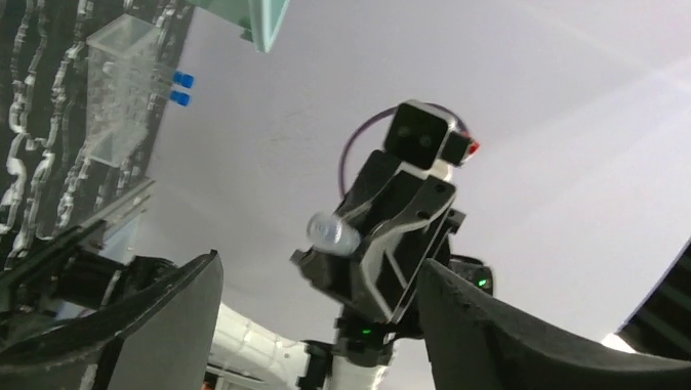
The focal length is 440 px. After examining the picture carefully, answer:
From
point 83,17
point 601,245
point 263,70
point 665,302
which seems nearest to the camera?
point 83,17

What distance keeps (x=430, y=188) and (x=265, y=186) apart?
52.2 centimetres

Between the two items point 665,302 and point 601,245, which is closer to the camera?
point 601,245

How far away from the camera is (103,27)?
39.6 centimetres

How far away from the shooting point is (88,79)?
40.0 cm

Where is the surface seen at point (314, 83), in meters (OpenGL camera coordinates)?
(-0.052, 0.184, -0.733)

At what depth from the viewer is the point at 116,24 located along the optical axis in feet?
1.34

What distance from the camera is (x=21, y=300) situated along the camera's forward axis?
40.7 cm

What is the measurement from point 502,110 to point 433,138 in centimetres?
49.9

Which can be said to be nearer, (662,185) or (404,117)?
(404,117)

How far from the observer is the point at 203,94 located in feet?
2.36

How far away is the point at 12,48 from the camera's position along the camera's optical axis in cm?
28.1

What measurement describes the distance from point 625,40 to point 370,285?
0.74 meters

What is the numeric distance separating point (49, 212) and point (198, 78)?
0.36 meters

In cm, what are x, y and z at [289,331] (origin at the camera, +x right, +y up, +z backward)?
(-11.0, -26.7, -85.5)

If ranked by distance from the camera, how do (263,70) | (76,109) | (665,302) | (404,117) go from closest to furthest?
(404,117), (76,109), (263,70), (665,302)

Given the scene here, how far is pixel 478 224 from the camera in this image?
0.81 m

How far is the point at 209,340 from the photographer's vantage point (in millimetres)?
129

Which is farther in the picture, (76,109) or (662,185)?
(662,185)

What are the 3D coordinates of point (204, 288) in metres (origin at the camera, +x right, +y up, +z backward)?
(-0.040, -0.026, -0.122)

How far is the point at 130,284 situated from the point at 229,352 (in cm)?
14.1

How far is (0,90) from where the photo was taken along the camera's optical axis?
28.4 cm

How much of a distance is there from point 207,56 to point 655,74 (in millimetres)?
735
